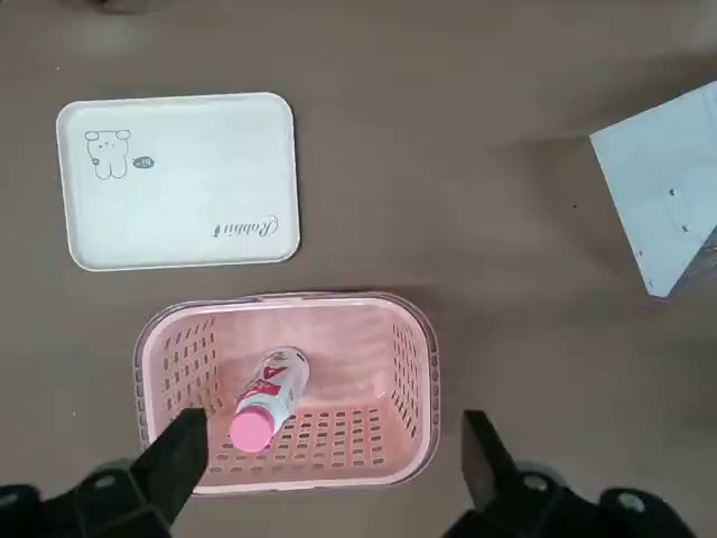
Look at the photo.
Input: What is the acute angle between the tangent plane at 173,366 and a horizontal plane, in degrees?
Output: 85
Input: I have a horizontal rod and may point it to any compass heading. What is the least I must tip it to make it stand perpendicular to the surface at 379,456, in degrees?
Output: 6
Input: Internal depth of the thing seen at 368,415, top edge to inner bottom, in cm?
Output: 17.2
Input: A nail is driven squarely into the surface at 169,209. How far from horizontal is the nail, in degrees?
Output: 90
